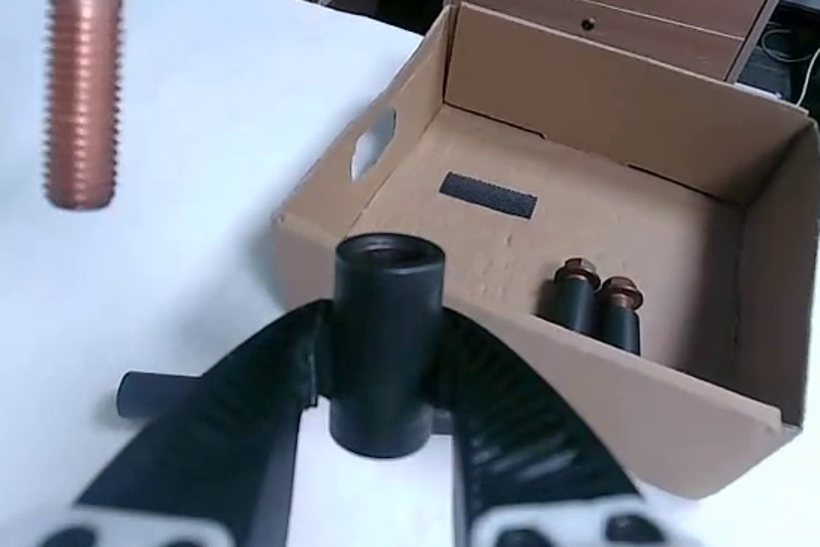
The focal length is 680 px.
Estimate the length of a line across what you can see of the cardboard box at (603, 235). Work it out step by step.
Physical span ≈ 19.9 cm
Edge pixels: (362, 116), (808, 337)
Span in pixels = √((808 − 362)² + (337 − 116)²) = 498 px
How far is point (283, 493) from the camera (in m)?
0.10
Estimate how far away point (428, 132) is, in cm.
38.9
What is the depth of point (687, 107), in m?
0.34
